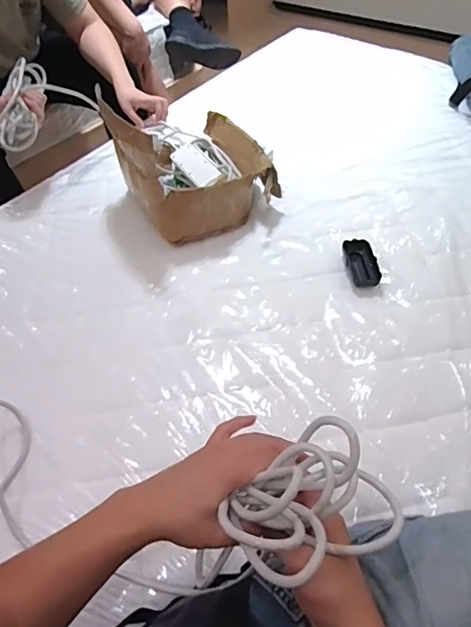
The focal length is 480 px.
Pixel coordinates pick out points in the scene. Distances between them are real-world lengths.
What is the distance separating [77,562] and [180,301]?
0.518 m

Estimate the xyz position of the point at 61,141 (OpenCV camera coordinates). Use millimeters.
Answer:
(-635, -627, 1738)

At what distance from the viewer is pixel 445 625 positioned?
0.378 metres

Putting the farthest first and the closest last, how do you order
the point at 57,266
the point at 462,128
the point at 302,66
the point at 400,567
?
the point at 302,66
the point at 462,128
the point at 57,266
the point at 400,567

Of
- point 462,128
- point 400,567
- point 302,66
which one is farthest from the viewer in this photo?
point 302,66

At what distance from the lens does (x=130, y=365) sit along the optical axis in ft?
2.515

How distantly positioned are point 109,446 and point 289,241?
0.518m

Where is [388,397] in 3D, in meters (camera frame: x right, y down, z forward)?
(0.229, 0.125, 0.711)

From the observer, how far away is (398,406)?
702 mm

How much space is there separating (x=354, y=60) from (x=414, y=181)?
29.15 inches

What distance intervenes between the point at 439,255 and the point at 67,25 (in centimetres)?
116.8

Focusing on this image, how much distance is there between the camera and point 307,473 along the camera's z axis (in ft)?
1.442

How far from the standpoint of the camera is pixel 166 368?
75.8 cm

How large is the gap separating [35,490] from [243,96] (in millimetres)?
1241

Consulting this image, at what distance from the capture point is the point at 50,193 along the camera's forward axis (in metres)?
1.100

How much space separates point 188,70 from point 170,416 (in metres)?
1.865

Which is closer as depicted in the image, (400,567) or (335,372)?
(400,567)

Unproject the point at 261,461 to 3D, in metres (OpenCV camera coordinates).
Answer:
(0.024, 0.135, 0.435)

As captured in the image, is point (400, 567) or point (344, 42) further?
point (344, 42)

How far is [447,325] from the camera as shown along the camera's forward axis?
2.597 ft

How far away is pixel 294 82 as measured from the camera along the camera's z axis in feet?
5.031

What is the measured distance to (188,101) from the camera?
137.8cm

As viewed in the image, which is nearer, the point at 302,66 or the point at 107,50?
the point at 107,50
